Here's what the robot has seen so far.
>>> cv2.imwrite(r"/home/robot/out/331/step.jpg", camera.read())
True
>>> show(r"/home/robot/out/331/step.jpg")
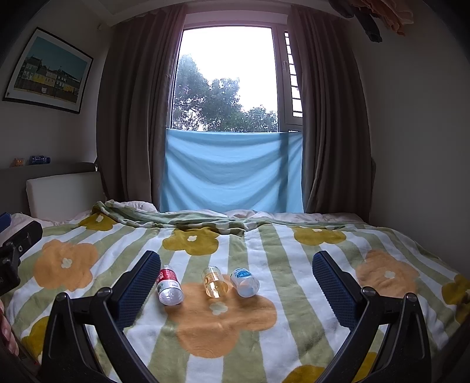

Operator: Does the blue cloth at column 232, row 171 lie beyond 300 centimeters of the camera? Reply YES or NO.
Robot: NO
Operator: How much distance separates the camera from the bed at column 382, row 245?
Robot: The bed at column 382, row 245 sits about 54.4 centimeters away.
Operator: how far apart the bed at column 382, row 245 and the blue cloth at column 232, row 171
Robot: That's roughly 107.4 centimeters.
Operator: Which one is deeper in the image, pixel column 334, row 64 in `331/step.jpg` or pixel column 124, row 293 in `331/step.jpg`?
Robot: Pixel column 334, row 64 in `331/step.jpg` sits farther back.
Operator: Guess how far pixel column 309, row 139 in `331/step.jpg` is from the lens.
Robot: It's roughly 112.4 centimeters from the lens.
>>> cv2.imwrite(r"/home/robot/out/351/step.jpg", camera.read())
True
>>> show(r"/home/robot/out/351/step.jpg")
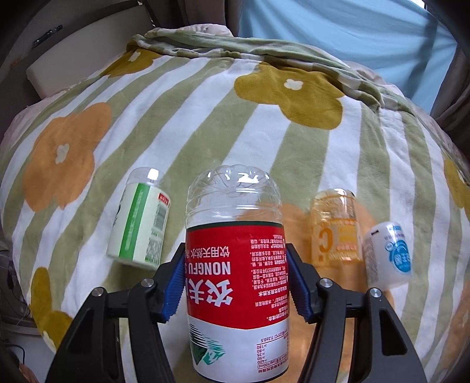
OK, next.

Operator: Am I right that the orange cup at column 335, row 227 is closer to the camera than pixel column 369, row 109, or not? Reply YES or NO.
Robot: YES
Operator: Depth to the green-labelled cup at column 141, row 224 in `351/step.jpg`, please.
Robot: Estimated at 16.1 centimeters.
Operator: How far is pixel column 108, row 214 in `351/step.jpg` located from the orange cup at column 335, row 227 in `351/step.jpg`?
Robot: Around 30.3 centimeters.
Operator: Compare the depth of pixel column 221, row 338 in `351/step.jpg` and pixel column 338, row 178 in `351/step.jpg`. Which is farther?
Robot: It would be pixel column 338, row 178 in `351/step.jpg`.
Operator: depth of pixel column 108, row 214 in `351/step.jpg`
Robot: The depth is 22.8 centimeters.
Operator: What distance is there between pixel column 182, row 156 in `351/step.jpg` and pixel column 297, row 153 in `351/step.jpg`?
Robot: I'd say 17.8 centimeters.
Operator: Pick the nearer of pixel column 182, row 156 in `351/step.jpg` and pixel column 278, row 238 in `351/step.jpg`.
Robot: Pixel column 278, row 238 in `351/step.jpg`, it seems.
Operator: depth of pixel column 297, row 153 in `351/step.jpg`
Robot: Somewhere near 26.0 centimeters.
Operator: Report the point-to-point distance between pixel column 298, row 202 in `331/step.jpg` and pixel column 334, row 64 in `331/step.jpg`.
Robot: It's about 118.9 centimeters.
